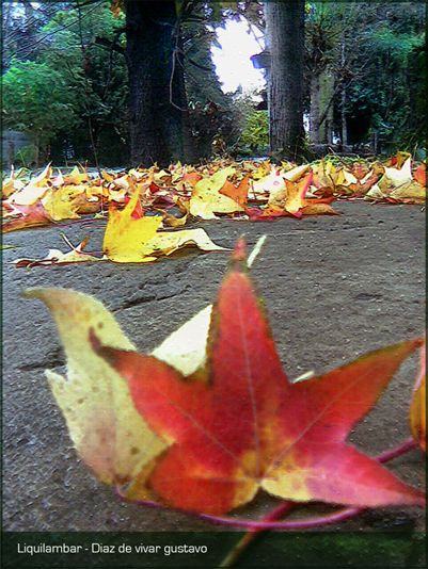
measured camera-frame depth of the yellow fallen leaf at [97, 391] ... 32.8 centimetres.
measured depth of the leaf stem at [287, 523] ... 32.7 centimetres.
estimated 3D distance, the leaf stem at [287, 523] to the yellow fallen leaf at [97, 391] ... 8.8 centimetres.
